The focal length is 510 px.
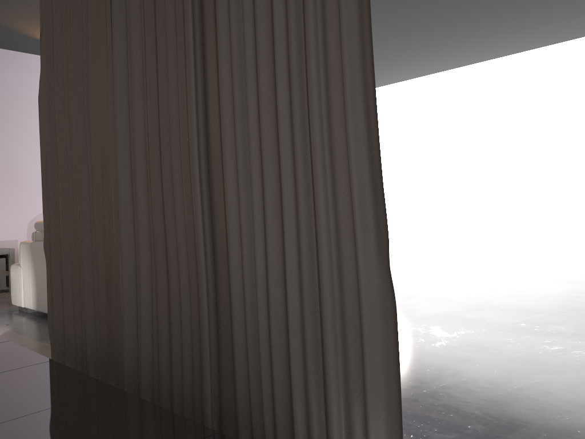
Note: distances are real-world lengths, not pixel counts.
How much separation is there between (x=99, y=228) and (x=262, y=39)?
3.62 ft

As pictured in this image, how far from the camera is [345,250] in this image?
1.16 metres

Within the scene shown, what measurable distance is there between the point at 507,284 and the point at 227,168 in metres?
4.38

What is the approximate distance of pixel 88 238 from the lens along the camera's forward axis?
82.0 inches

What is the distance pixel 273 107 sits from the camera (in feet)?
4.32

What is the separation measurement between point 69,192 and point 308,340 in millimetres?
1447

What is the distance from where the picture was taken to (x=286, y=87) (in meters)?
1.28

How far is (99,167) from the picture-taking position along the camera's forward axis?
200 cm

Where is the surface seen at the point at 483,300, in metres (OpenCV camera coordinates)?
(1.60, 0.89, 4.24)

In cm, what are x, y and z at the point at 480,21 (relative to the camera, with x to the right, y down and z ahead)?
(227, -208, 610)

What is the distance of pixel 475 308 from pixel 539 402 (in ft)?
6.36

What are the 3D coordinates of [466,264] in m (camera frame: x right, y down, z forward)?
(2.32, 0.94, 6.75)

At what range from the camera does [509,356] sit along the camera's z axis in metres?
2.70

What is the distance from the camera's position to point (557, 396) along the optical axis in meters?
2.12

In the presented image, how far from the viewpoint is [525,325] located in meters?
3.34

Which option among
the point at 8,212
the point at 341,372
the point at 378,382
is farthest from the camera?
the point at 8,212

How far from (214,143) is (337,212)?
507mm

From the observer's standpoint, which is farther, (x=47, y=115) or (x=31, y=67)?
(x=31, y=67)

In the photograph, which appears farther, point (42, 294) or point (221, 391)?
point (42, 294)

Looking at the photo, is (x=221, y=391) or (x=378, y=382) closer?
(x=378, y=382)

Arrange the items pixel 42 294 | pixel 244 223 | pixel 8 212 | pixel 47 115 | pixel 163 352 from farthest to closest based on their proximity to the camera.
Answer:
pixel 8 212
pixel 42 294
pixel 47 115
pixel 163 352
pixel 244 223

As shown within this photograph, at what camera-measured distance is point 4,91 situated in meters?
6.24
